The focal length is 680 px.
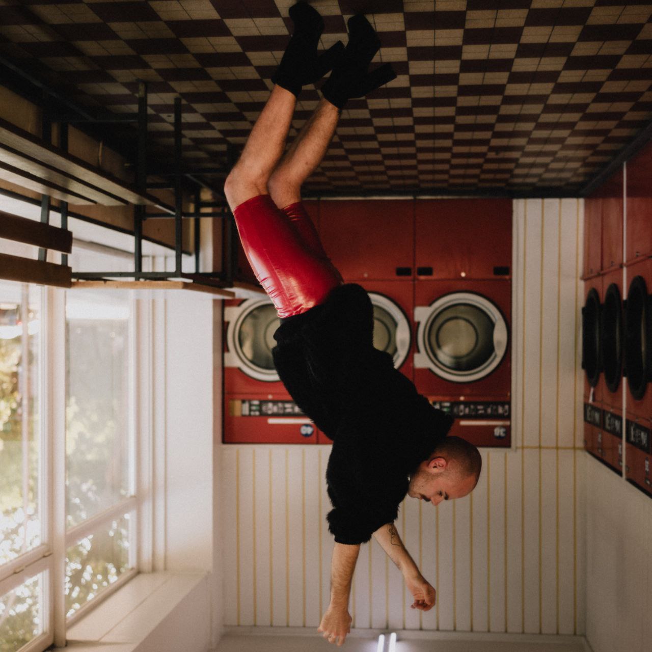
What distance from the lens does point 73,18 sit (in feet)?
7.34

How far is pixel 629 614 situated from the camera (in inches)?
144

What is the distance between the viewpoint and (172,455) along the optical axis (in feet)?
15.8

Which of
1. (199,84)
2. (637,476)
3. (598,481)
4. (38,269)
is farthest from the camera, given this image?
(598,481)

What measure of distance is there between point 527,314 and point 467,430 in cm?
93

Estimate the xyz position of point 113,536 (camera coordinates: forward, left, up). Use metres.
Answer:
(4.43, 1.39, -1.38)

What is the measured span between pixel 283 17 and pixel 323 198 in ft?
8.90

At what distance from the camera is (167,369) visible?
15.9 feet

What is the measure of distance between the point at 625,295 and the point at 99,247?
3.00 metres

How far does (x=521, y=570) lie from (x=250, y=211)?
4135 mm

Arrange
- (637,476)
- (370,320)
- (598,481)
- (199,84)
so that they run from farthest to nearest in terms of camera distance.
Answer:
(598,481) → (637,476) → (199,84) → (370,320)

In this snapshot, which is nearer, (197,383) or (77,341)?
(77,341)

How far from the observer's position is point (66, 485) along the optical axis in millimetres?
3779

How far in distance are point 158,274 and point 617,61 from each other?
2.05 meters

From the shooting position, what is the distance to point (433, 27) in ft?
7.57

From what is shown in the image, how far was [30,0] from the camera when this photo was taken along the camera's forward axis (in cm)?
210

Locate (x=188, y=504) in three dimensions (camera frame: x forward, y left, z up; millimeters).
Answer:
(4797, 975, -1264)

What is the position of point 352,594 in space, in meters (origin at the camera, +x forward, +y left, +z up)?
(4.93, -0.19, -1.96)

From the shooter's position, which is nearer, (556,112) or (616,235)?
(556,112)

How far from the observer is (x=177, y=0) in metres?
2.12

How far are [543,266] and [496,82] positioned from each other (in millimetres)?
2266

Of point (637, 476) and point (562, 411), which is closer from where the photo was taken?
point (637, 476)

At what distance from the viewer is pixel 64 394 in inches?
144
